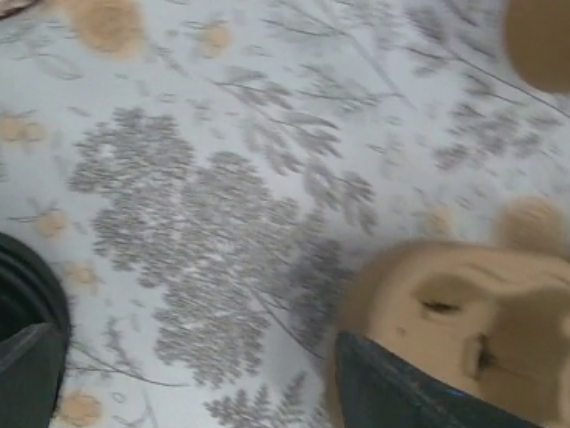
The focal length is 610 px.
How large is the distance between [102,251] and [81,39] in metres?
0.099

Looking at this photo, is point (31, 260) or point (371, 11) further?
point (371, 11)

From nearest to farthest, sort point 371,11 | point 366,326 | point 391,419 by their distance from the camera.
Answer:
point 391,419, point 366,326, point 371,11

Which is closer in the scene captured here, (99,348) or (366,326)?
(366,326)

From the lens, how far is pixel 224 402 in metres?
0.301

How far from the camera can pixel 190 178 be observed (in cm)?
29.4

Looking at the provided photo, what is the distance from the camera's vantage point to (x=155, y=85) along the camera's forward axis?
0.288 meters

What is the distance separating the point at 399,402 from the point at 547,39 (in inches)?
9.03

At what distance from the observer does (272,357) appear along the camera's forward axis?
1.005 ft

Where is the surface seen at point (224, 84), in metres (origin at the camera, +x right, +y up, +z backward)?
(-0.030, 0.062, -0.297)

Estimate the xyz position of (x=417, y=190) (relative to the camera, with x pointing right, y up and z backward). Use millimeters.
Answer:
(66, 11, -323)

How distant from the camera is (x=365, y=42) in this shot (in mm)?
313

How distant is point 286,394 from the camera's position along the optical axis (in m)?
0.309

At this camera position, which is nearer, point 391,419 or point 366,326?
point 391,419

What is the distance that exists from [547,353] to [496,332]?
0.026 m

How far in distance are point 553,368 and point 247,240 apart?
146 millimetres

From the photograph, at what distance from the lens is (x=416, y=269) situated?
0.786ft

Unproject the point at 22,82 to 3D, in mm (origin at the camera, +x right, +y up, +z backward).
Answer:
(-122, 61, -273)

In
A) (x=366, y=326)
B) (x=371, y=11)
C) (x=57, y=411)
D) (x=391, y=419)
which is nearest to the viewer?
(x=391, y=419)

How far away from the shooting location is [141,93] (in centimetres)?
28.7

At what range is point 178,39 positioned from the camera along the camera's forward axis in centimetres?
29.1

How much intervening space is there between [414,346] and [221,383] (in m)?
0.096

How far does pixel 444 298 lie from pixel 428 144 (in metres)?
0.085
